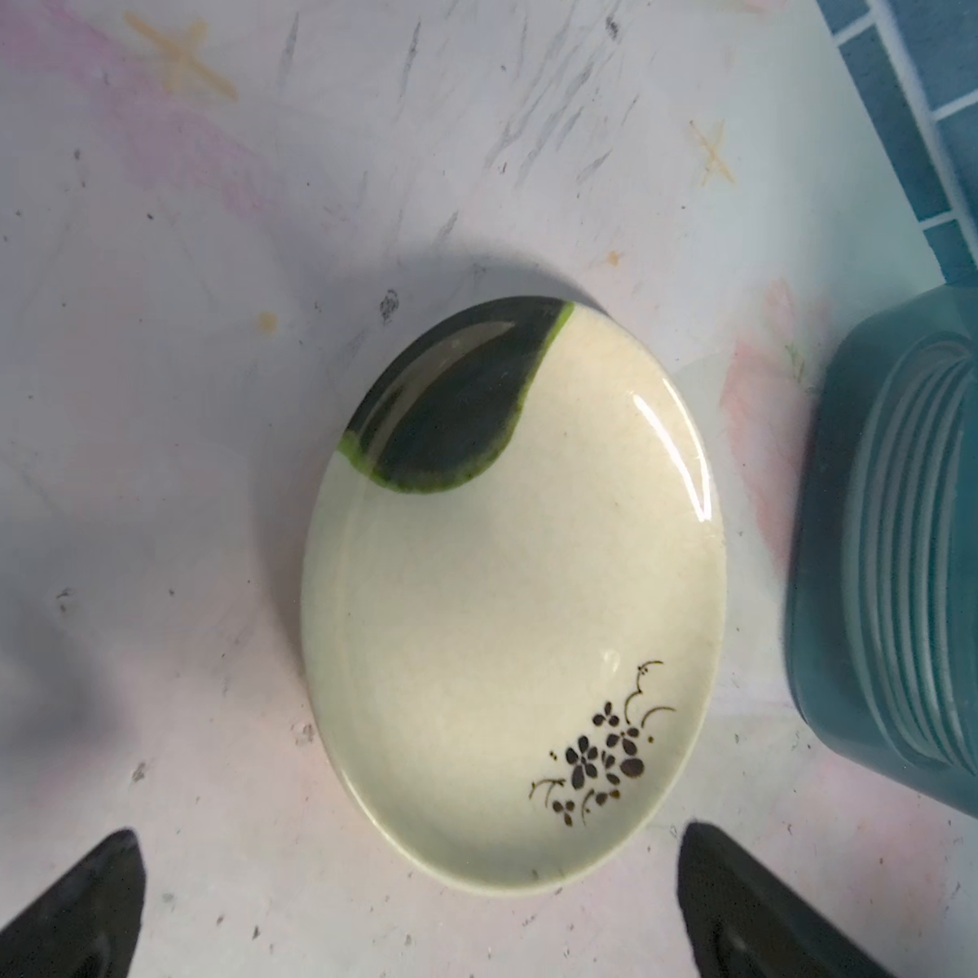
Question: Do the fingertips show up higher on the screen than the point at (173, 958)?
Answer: Yes.

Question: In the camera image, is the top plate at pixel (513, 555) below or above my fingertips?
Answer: Above.

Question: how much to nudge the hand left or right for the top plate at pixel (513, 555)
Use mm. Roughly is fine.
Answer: Right 31 millimetres.

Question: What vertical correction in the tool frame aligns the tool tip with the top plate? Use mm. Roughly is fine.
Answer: Up 5 millimetres.

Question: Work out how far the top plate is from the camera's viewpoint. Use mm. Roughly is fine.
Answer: 167 millimetres.

